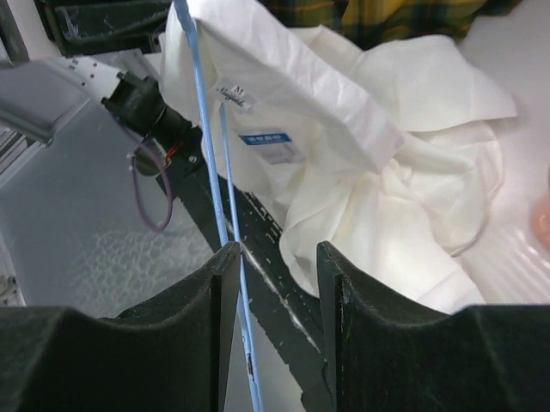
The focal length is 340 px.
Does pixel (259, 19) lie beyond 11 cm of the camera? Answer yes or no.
yes
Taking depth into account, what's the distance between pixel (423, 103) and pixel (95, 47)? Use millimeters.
387 mm
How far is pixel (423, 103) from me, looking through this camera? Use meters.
0.450 m
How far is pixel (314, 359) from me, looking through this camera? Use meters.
0.458 m
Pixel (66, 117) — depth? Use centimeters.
77.6 cm
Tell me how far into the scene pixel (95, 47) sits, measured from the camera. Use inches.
9.7 in
